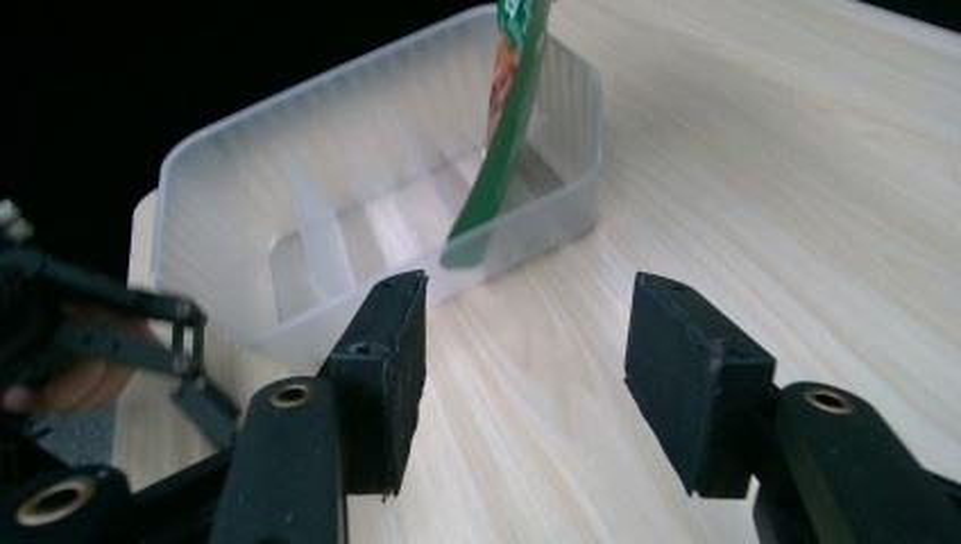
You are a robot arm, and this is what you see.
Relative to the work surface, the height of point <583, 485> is 0 millimeters.
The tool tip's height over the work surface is 141 millimeters.
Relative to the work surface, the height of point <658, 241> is 0 millimeters.
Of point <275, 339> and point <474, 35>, point <474, 35> is higher.
